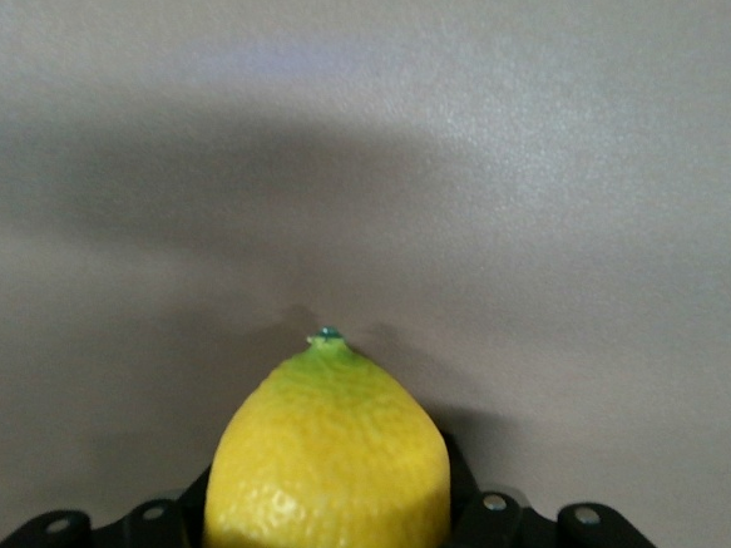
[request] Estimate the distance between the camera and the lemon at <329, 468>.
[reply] approximately 0.099 m
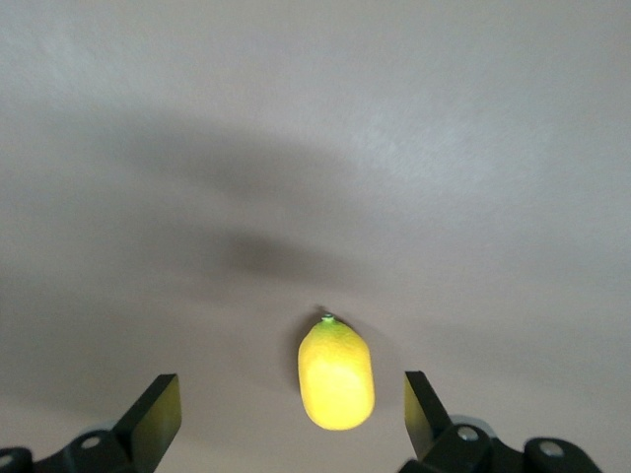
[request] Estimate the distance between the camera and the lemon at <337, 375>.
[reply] approximately 0.269 m
